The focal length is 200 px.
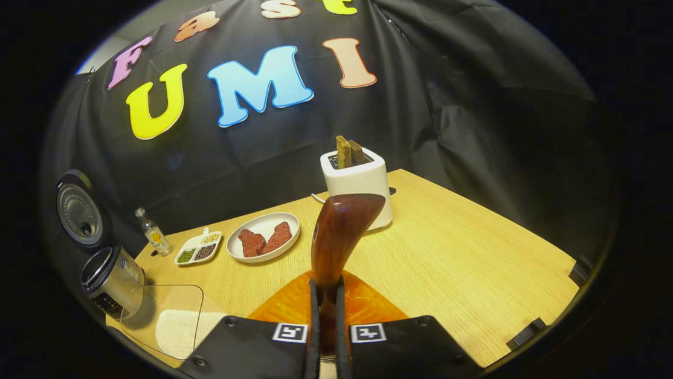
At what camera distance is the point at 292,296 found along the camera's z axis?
0.096 metres

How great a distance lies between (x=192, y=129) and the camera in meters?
0.527

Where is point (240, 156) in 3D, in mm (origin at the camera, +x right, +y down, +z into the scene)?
(-341, -135, 615)

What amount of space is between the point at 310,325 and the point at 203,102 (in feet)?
2.557

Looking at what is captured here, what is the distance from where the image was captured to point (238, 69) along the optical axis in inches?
19.99

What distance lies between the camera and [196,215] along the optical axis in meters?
0.621

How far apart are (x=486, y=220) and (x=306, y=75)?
2.485ft

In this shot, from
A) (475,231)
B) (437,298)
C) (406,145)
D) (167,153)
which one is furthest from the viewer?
(406,145)

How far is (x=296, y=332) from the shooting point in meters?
0.060

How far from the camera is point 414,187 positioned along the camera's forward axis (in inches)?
22.54

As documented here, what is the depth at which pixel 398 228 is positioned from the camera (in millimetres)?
403

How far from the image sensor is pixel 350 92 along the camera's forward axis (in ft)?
2.141

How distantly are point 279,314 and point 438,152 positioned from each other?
2.788 feet

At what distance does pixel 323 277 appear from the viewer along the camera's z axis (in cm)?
10.3

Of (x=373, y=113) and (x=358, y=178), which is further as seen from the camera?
(x=373, y=113)

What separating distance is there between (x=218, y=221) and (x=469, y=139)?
1058 millimetres

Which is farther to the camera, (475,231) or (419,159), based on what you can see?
(419,159)

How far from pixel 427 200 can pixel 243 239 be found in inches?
20.01

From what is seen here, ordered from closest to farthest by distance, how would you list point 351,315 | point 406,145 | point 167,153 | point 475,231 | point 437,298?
point 351,315, point 437,298, point 475,231, point 167,153, point 406,145

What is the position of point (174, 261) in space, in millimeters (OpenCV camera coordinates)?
(-481, 246, 383)

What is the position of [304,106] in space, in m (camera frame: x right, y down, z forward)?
(-0.111, -0.339, 0.626)

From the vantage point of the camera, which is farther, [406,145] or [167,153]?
[406,145]

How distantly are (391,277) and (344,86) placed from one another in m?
0.711
